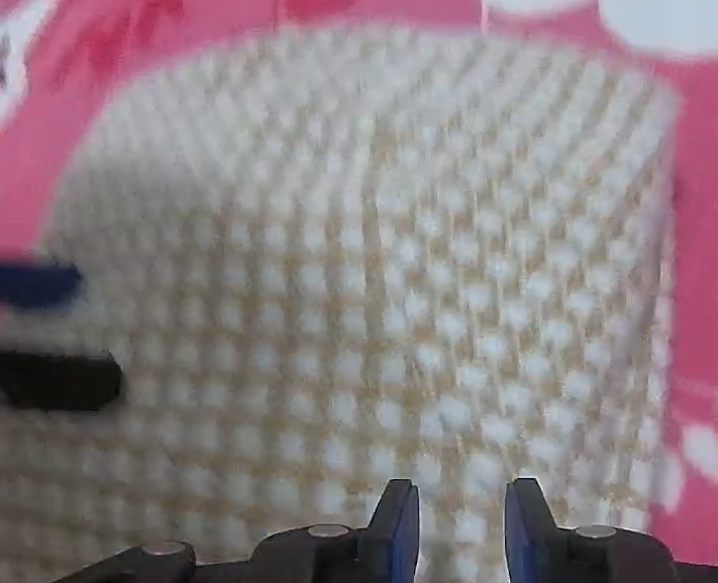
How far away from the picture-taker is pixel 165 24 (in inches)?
19.87

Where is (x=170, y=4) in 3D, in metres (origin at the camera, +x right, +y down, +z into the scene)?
(-0.145, -0.212, 0.519)

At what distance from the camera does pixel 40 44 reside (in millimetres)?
574

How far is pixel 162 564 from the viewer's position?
0.09 m

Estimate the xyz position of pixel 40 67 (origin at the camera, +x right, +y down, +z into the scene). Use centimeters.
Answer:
(-26.1, -17.9, 54.9)

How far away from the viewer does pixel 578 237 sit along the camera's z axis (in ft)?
0.64

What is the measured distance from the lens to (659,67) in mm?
309

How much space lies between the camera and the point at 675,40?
1.029 feet

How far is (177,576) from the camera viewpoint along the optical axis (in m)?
0.08

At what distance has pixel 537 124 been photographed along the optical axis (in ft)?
0.71

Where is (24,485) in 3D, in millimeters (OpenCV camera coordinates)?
(-102, 56, 205)

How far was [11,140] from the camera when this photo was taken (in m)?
0.51
